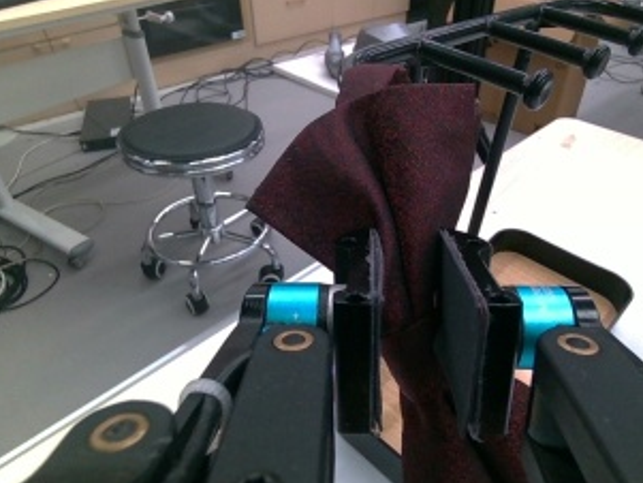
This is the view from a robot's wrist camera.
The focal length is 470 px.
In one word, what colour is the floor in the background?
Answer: Grey
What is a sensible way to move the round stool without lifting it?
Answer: Push it gently by the seat so that it rolls along on its casters.
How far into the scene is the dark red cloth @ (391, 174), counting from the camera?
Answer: 0.09 meters
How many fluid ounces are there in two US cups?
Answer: Two US cups hold 16 US fluid ounces.
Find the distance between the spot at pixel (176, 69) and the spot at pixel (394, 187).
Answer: 2.56 meters
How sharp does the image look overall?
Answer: It looks slightly soft and grainy, though the main objects are still easy to make out.
